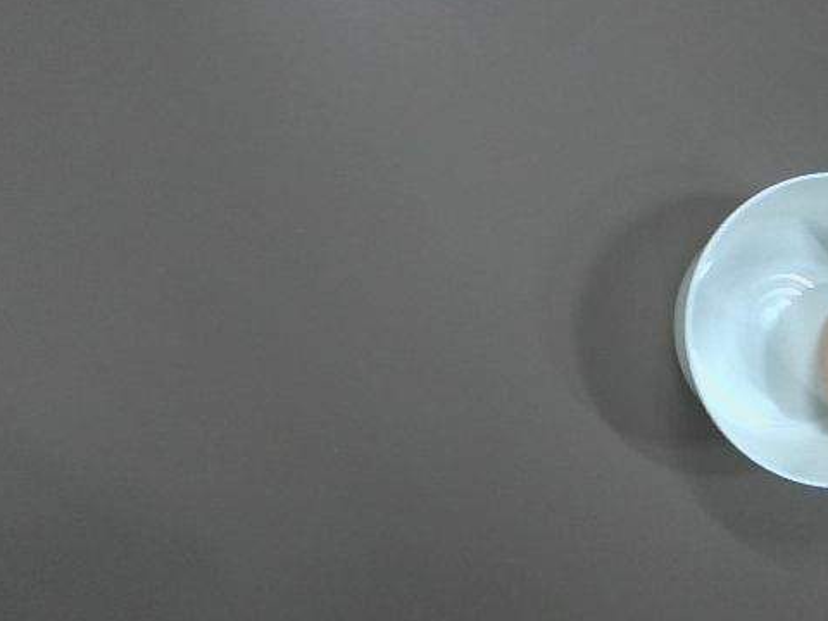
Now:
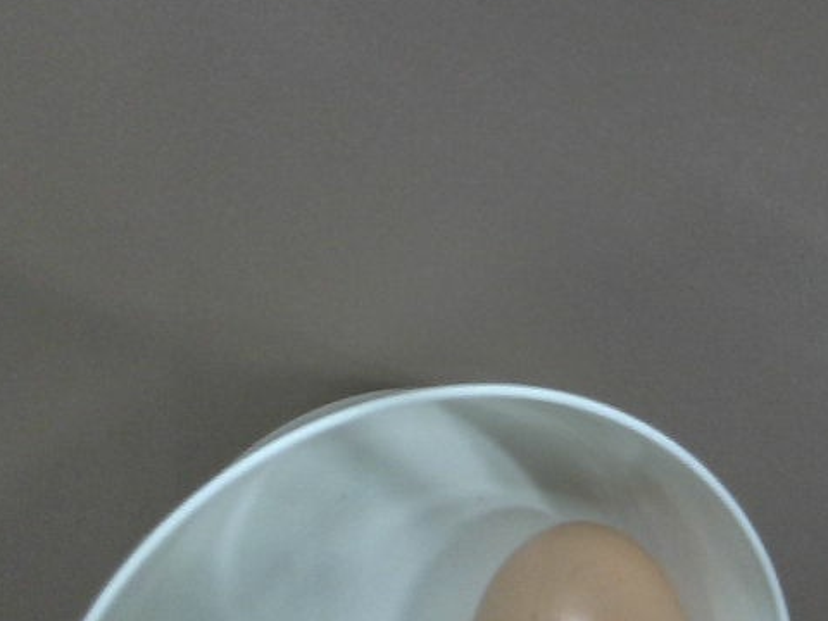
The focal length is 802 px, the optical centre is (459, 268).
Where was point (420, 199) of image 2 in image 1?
[813, 132]
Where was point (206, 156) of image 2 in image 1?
[723, 96]
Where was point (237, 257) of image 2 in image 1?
[729, 143]
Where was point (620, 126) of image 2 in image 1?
out of view
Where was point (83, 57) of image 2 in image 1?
[679, 45]
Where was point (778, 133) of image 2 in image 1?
out of view
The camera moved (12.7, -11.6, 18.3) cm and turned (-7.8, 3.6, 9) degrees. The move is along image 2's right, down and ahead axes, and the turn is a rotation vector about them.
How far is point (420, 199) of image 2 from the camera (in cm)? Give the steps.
Match in image 1: (813, 132)
Lens distortion: small
Corrected for the turn = (813, 132) rotated by (7.8, -3.6, -9) degrees = (732, -30)
Disparity in x = 732 - 420 = 312 px
Pixels from centre = 732 - 459 = 273 px
Depth = (focal length × move right - pixels from centre × move ahead) / disparity = (802 × 12.7 - 273 × 18.3) / 312 = (10185.4 - 4995.9) / 312 = 5189.5 / 312 = 16.6 cm
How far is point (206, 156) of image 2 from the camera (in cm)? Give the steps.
Match in image 1: (723, 96)
Lens distortion: small
Corrected for the turn = (723, 96) rotated by (7.8, -3.6, -9) degrees = (639, -55)
Disparity in x = 639 - 206 = 433 px
Pixels from centre = 639 - 459 = 180 px
Depth = (focal length × move right - pixels from centre × move ahead) / disparity = (802 × 12.7 - 180 × 18.3) / 433 = (10185.4 - 3294) / 433 = 6891.4 / 433 = 15.9 cm
